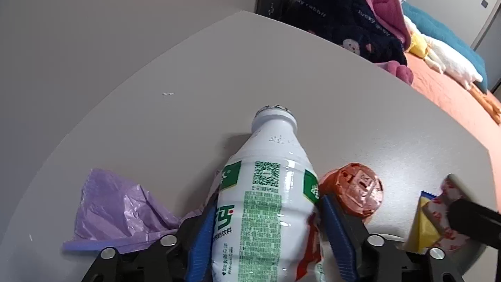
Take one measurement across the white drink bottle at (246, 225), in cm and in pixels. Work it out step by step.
Real size ≈ 4.6 cm
Edges: (213, 229), (309, 220)
Apparent size = √((309 - 213)² + (229 - 220)²) = 96 px
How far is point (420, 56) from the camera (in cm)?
101.3
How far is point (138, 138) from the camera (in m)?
0.151
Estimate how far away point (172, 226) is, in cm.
11.4
